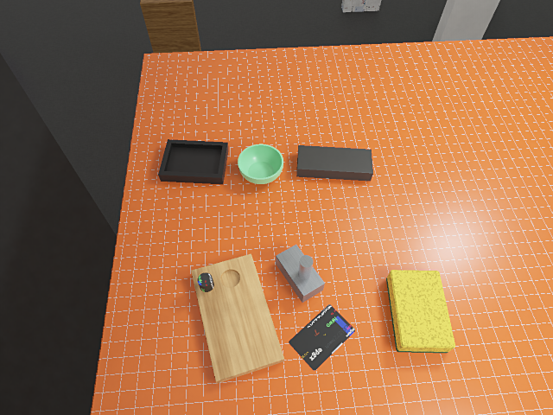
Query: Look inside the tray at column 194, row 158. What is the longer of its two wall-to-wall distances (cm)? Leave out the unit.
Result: 9.6
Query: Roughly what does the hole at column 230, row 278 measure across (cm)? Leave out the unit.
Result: 3.0
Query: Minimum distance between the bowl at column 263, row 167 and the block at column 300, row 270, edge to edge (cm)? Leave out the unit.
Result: 13.3
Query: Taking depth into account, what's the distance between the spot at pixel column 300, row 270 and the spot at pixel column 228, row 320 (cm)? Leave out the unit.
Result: 12.6
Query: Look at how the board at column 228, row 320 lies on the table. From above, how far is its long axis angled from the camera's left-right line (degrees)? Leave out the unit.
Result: 72
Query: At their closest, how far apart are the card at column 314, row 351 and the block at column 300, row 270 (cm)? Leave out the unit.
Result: 2.3
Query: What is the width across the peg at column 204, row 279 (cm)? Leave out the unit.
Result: 2.2
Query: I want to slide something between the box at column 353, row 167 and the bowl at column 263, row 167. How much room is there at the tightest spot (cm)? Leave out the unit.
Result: 2.5
